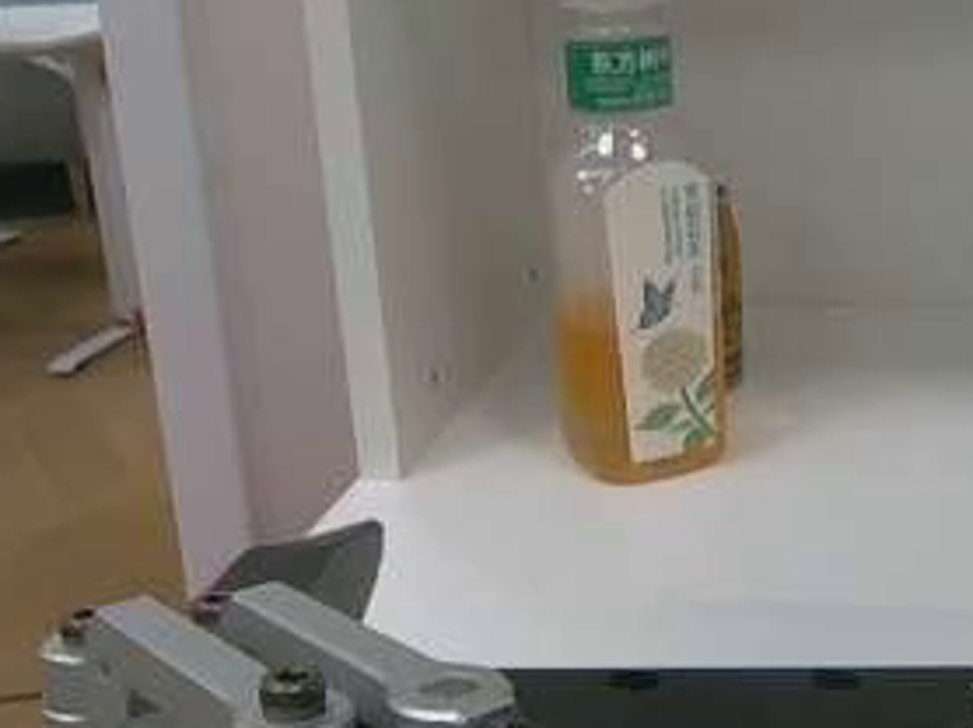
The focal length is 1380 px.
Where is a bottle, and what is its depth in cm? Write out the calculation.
Location: (635, 204)
Edges: (554, 221), (715, 214)
Size in pixels = sqrt((715 - 554)^2 + (221 - 214)^2) = 161 px
Physical size: about 6.2 cm
Distance from the camera = focal length * physical size / size in pixels = 1380 * 6.2 / 161 = 53.1 cm
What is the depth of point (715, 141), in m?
0.741
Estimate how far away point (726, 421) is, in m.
0.560
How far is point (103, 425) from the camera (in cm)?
270.2
